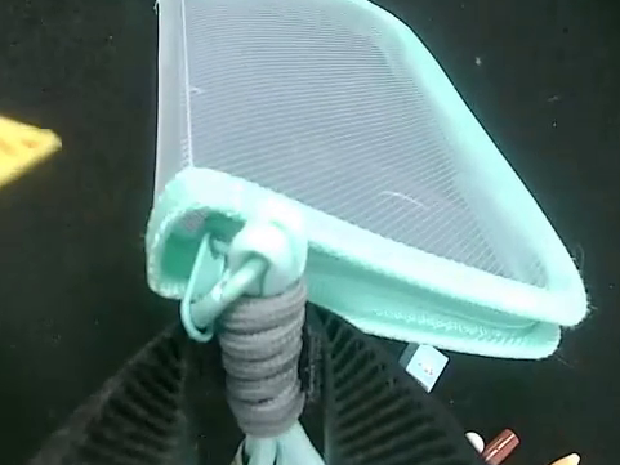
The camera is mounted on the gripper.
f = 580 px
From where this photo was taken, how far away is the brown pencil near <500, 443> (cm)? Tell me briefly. The camera is separated from the brown pencil near <500, 443> by 28.3 centimeters.
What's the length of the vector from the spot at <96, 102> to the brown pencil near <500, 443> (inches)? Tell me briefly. The 3D distance between the spot at <96, 102> and the brown pencil near <500, 443> comes to 9.8 inches.
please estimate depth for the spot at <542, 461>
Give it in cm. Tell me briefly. Relative to the camera, the spot at <542, 461> sits at a depth of 29.6 centimeters.
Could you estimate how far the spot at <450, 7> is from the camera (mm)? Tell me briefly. From the lens, the spot at <450, 7> is about 328 millimeters away.
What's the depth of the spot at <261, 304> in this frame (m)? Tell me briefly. Looking through the camera, the spot at <261, 304> is about 0.113 meters away.
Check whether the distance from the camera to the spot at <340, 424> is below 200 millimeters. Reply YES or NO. YES
